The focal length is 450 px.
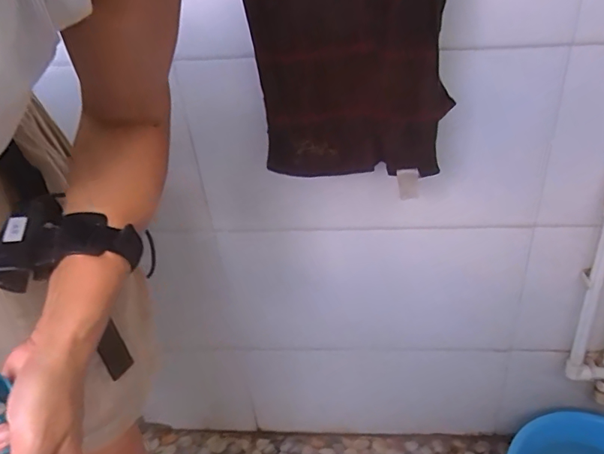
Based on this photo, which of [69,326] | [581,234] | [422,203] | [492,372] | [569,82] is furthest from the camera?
[492,372]

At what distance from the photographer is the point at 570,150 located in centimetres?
69.8

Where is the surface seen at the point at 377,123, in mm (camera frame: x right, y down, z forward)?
(107, -139, 624)

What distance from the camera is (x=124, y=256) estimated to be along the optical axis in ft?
1.220

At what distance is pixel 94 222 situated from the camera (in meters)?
0.377

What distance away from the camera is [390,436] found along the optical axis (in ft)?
3.633

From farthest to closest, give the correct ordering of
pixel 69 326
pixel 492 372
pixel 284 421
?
pixel 284 421 > pixel 492 372 > pixel 69 326

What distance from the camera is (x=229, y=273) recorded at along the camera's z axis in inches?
42.11

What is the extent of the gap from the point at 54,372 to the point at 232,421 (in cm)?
98.2

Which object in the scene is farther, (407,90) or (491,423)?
(491,423)

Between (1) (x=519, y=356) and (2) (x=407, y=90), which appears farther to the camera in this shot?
(1) (x=519, y=356)

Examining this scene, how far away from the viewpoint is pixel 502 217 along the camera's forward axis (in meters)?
0.810

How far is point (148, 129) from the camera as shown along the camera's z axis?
1.327ft

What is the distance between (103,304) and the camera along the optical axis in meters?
0.347

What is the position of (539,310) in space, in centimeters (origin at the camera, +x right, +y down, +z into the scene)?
(48.6, 17.0, 86.1)

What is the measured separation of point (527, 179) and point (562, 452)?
0.639 metres

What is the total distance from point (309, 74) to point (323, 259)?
0.488 m

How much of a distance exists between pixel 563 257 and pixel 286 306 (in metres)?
0.603

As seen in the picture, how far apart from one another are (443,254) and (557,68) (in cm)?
39.1

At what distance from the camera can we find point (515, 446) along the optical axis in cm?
98.5

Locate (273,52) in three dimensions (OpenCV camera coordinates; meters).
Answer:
(-0.032, -0.223, 0.612)

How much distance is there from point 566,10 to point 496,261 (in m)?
0.436

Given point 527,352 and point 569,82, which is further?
point 527,352
